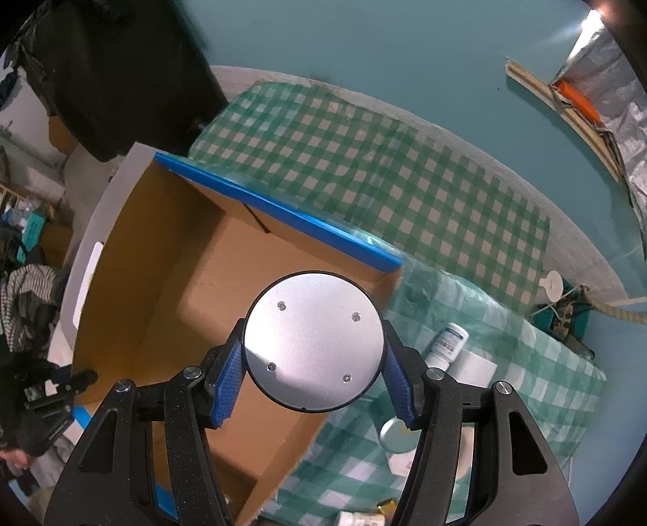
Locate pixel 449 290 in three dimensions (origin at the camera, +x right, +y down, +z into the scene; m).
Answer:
(0.142, 0.030, 0.233)

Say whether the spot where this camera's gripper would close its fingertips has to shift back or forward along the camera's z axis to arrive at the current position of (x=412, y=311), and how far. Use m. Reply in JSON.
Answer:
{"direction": "forward", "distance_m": 0.105}

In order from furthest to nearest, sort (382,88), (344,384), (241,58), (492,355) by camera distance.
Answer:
1. (241,58)
2. (382,88)
3. (492,355)
4. (344,384)

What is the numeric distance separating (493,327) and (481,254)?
1.415 feet

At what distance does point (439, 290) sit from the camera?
23.4cm

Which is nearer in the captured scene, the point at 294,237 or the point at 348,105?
the point at 294,237

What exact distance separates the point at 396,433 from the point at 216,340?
199mm

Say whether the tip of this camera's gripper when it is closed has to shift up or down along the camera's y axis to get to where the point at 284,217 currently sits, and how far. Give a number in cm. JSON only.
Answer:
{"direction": "up", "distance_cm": 6.5}

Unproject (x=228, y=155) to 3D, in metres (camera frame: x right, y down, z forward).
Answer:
(-0.262, -0.324, 0.685)

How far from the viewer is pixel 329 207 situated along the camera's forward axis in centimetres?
60.8

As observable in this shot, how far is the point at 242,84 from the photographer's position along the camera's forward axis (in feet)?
2.642

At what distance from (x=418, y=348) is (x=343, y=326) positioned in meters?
0.175

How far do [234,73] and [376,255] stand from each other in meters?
1.024

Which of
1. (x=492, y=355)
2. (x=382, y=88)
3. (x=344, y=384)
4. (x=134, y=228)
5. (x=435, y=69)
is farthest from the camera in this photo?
(x=382, y=88)

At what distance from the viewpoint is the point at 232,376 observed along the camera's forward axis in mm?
80

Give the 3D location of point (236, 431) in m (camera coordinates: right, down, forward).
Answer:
(-0.086, 0.190, 0.223)

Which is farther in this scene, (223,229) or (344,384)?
(223,229)

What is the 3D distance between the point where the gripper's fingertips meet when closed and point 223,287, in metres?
0.161

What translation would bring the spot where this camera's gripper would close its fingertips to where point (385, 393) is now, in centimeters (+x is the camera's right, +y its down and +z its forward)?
(7.2, 9.7, 9.1)

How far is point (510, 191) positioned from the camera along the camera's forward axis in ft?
1.830

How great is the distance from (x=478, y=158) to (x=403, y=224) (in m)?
0.336

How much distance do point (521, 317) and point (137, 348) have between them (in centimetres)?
47.9

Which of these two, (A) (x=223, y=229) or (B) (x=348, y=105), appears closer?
(A) (x=223, y=229)

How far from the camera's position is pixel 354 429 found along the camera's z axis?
21.5cm

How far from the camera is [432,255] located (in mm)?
567

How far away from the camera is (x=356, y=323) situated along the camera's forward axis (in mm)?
94

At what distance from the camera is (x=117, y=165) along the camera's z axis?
1171mm
